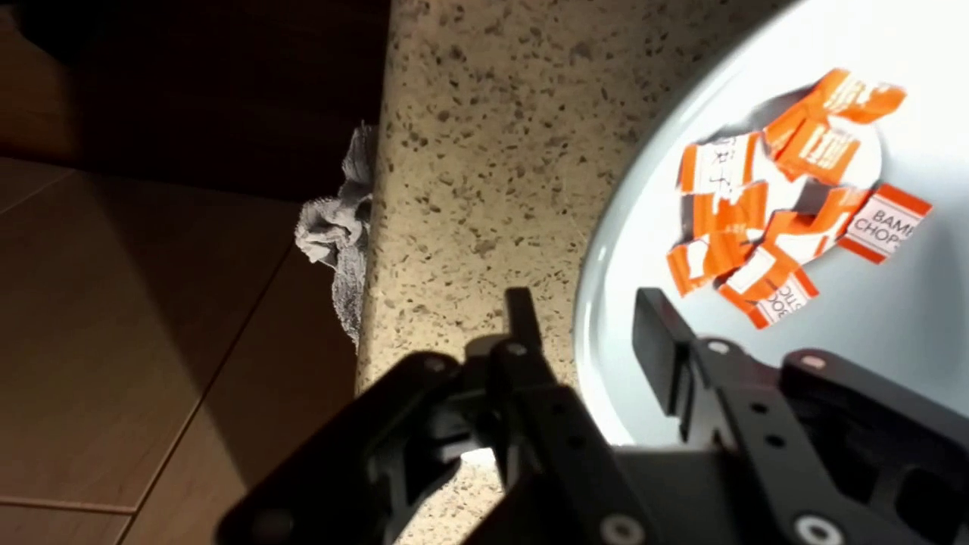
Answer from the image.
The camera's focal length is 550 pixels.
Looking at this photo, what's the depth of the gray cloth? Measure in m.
0.306 m
